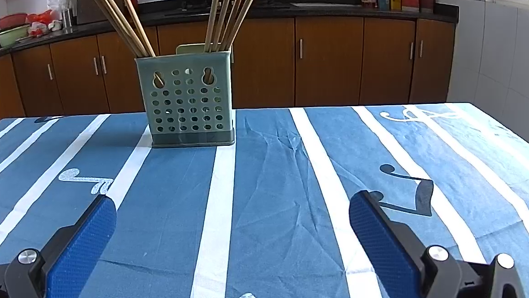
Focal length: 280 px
Tell me if the green perforated holder would slide into a 2 inches opening without touching the sides.
A) No
B) Yes
Answer: A
Camera distance of the long tapered wooden chopstick located at (141, 33)?
A) 48.5 inches
B) 13.7 inches
C) 91.3 inches
D) 25.8 inches
Answer: B
Not the pixel distance, the real one: how far is the green perforated holder located at (189, 111) from the long tapered wooden chopstick located at (141, 33)?
A) 2.7 inches
B) 5.1 inches
C) 9.8 inches
Answer: B
